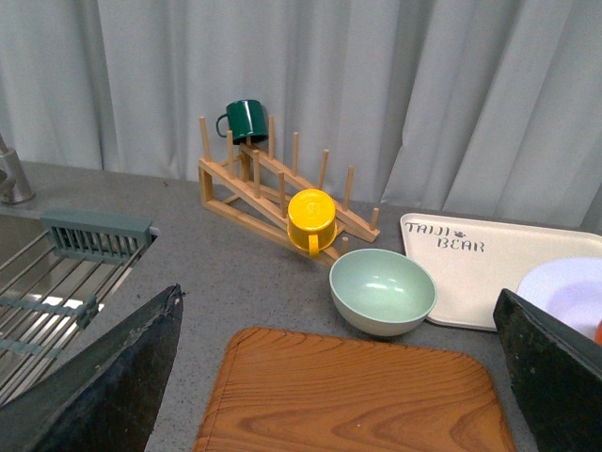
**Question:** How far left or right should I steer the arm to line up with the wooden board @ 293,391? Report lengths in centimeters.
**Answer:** left 1.7cm

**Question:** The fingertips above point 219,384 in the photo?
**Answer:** yes

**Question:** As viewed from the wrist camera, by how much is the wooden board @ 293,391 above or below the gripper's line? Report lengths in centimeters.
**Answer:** down 27.7cm

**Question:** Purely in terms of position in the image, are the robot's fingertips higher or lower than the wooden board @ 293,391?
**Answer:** higher

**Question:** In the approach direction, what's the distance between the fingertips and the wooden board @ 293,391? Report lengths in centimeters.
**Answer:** 17.9cm

